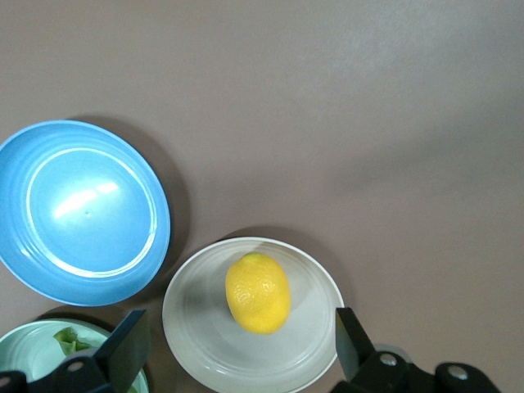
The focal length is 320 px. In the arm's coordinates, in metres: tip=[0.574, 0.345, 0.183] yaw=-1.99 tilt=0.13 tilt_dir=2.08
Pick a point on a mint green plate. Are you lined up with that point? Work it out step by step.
Mint green plate: at (24, 348)
Going straight down, the gripper lands at: (265, 216)
Error right in the picture ≈ -0.286 m
Error up in the picture ≈ -0.157 m
Picture right, in the arm's axes = (cos(yaw), sin(yaw)) = (cos(-1.99), sin(-1.99)) = (-0.407, -0.913)
Picture up, in the arm's axes = (-sin(yaw), cos(yaw)) = (0.913, -0.407)
Move = error right × picture right + error up × picture up = -0.286 × (-0.407, -0.913) + (-0.157) × (0.913, -0.407) = (-0.027, 0.325) m
New position = tip + move = (0.574, 0.345) + (-0.027, 0.325) = (0.547, 0.670) m
Length of the move = √((-0.027)² + 0.325²) = 0.326 m
Lined up (within 0.02 m)? 0.326 ≥ 0.02, so no
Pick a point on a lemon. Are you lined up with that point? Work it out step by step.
Lemon: at (258, 292)
Going straight down, the gripper lands at: (265, 216)
Error right in the picture ≈ -0.005 m
Error up in the picture ≈ -0.061 m
Picture right, in the arm's axes = (cos(yaw), sin(yaw)) = (cos(-1.99), sin(-1.99)) = (-0.407, -0.913)
Picture up, in the arm's axes = (-sin(yaw), cos(yaw)) = (0.913, -0.407)
Move = error right × picture right + error up × picture up = -0.005 × (-0.407, -0.913) + (-0.061) × (0.913, -0.407) = (-0.054, 0.029) m
New position = tip + move = (0.574, 0.345) + (-0.054, 0.029) = (0.520, 0.374) m
Length of the move = √((-0.054)² + 0.029²) = 0.061 m
Lined up (within 0.02 m)? 0.061 ≥ 0.02, so no
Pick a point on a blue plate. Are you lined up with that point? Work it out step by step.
Blue plate: at (83, 213)
Going straight down, the gripper lands at: (265, 216)
Error right in the picture ≈ -0.199 m
Error up in the picture ≈ 0.005 m
Picture right, in the arm's axes = (cos(yaw), sin(yaw)) = (cos(-1.99), sin(-1.99)) = (-0.407, -0.913)
Picture up, in the arm's axes = (-sin(yaw), cos(yaw)) = (0.913, -0.407)
Move = error right × picture right + error up × picture up = -0.199 × (-0.407, -0.913) + 0.005 × (0.913, -0.407) = (0.086, 0.180) m
New position = tip + move = (0.574, 0.345) + (0.086, 0.180) = (0.660, 0.525) m
Length of the move = √(0.086² + 0.180²) = 0.199 m
Lined up (within 0.02 m)? 0.199 ≥ 0.02, so no
